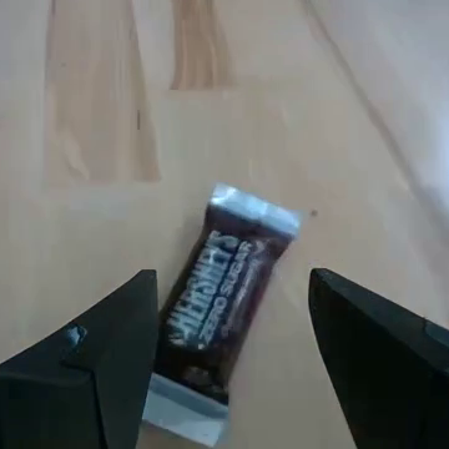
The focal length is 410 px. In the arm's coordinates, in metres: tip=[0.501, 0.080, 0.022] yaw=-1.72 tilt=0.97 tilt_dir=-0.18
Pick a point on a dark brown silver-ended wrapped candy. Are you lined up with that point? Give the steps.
Dark brown silver-ended wrapped candy: pixel (218, 299)
Going straight down, the gripper lands at: (242, 308)
Error right in the image ≈ -0.007 m
Error up in the image ≈ 0.002 m
Image right, in the arm's axes = (cos(yaw), sin(yaw)) = (cos(-1.72), sin(-1.72)) = (-0.149, -0.989)
Image up, in the arm's axes = (-sin(yaw), cos(yaw)) = (0.989, -0.149)
Move = error right * image right + error up * image up = -0.007 * (-0.149, -0.989) + 0.002 * (0.989, -0.149) = (0.003, 0.007) m
Goal = tip + move = (0.501, 0.080) + (0.003, 0.007) = (0.504, 0.087) m
Distance to move = sqrt(0.003^2 + 0.007^2) = 0.008 m
Lined up (within 0.02 m)? 0.008 < 0.02, so yes
